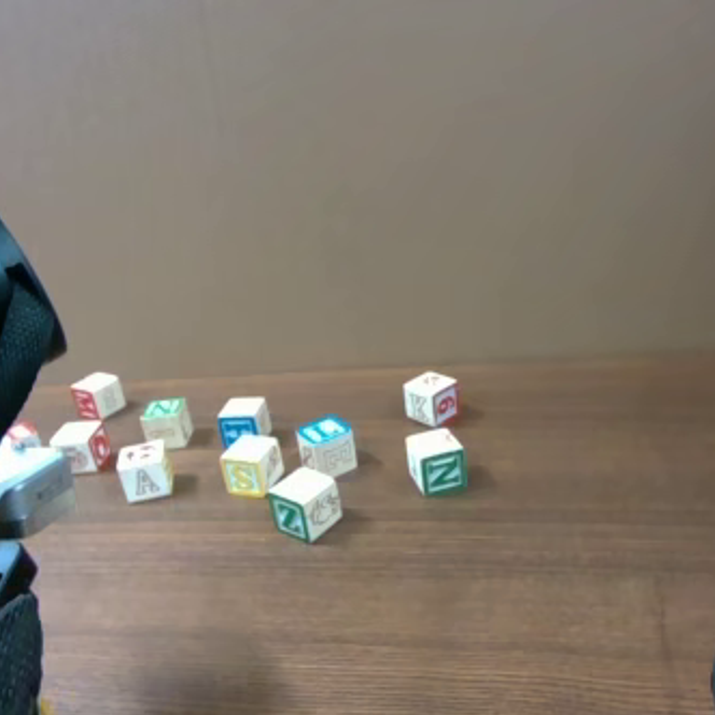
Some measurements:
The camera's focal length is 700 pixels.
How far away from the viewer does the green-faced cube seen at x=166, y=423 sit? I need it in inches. ~21.2in
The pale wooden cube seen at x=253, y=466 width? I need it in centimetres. ~4.1cm
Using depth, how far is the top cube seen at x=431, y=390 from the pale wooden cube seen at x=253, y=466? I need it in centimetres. ~14.5cm
